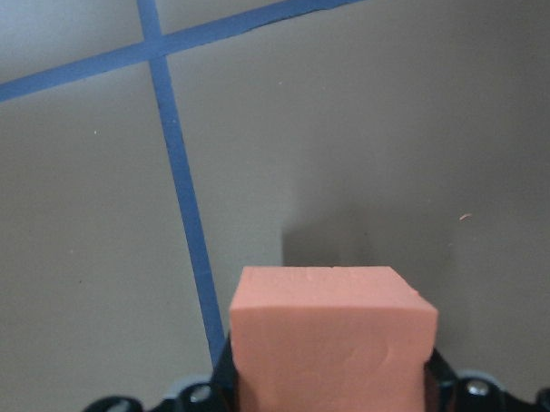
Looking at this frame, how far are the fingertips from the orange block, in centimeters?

The fingertips are 3.9 centimetres from the orange block.

